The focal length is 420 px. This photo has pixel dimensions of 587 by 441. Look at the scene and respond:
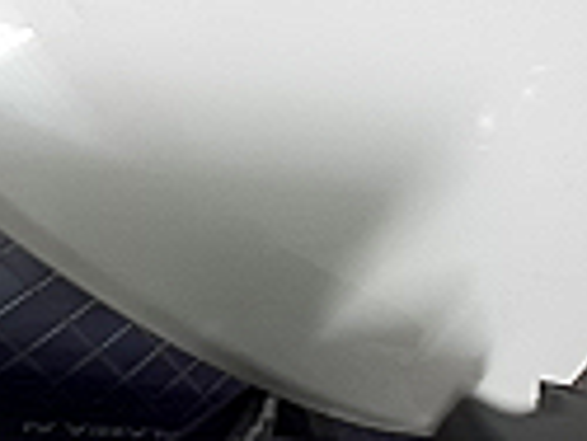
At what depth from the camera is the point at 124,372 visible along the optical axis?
54.7cm

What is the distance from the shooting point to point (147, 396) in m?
0.56

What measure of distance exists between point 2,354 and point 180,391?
0.22 meters

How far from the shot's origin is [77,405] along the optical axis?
0.52 meters

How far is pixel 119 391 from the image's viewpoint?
1.785 feet

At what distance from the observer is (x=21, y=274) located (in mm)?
487

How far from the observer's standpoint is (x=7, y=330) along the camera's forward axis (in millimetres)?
481

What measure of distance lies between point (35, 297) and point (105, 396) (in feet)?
0.49

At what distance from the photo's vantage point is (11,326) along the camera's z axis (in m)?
0.48

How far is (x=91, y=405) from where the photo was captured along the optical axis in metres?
0.53

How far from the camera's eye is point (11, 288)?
483mm

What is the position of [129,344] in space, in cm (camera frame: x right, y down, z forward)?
(-21.0, 16.0, 55.0)

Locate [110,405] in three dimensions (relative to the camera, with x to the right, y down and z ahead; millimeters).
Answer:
(-230, 234, 538)

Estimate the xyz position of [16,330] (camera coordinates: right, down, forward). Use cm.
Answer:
(-30.8, 12.4, 48.6)
